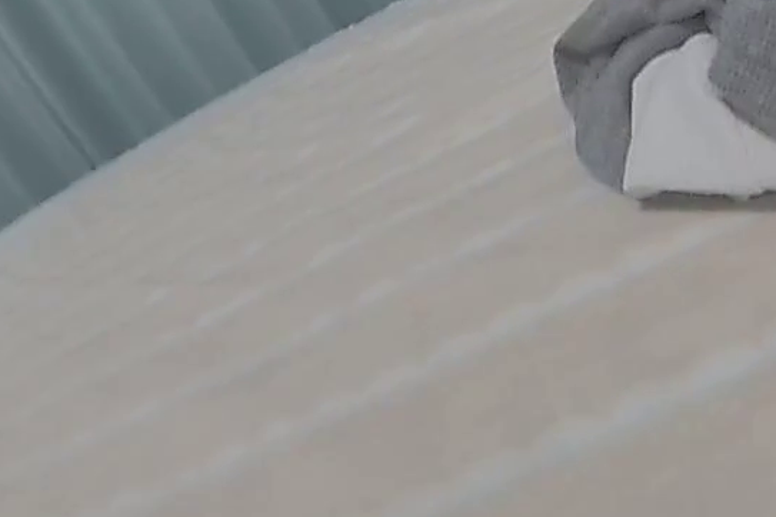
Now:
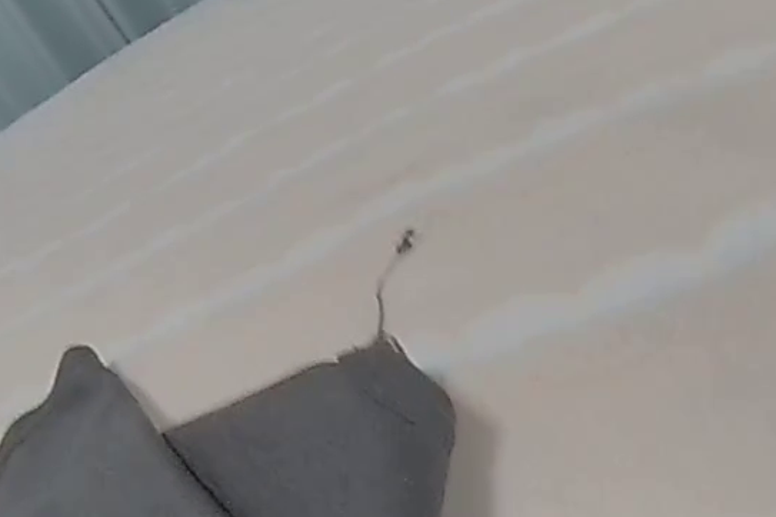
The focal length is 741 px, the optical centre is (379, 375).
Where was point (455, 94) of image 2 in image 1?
[572, 450]
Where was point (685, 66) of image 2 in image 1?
out of view
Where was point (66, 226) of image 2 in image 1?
[69, 494]
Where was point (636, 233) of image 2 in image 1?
out of view
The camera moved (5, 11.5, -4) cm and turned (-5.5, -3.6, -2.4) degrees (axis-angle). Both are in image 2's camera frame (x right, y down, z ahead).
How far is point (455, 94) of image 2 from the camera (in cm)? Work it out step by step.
Same point in image 1: (572, 450)
Lens distortion: too large to triangulate
Depth by eye ≈ 28.0 cm
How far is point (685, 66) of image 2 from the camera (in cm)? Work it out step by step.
Same point in image 1: out of view, so can't triangulate
Depth by eye ≈ 21.4 cm
